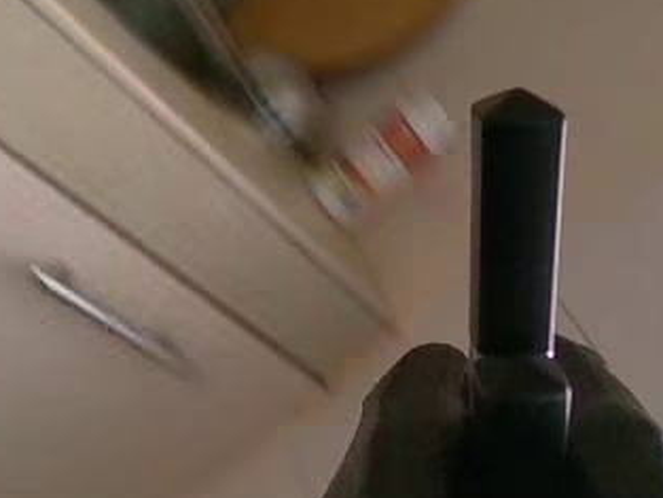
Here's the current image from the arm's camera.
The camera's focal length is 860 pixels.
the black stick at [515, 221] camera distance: 3.1 inches.
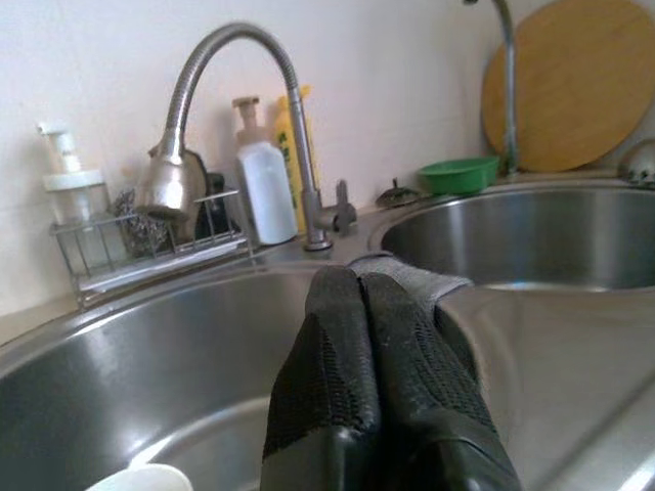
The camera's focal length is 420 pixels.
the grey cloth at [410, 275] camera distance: 14.6 inches.
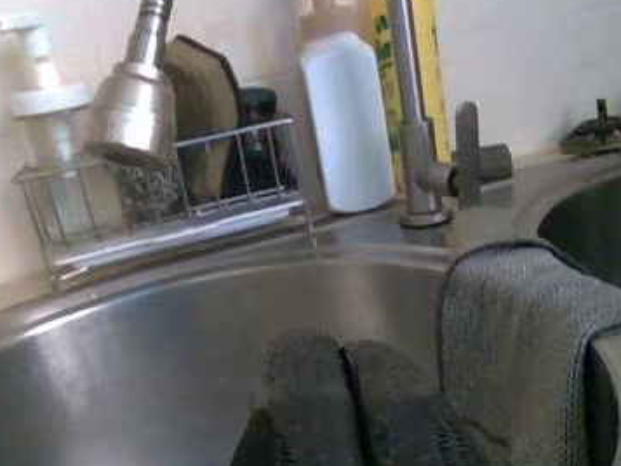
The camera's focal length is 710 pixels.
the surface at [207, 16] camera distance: 21.1 inches.
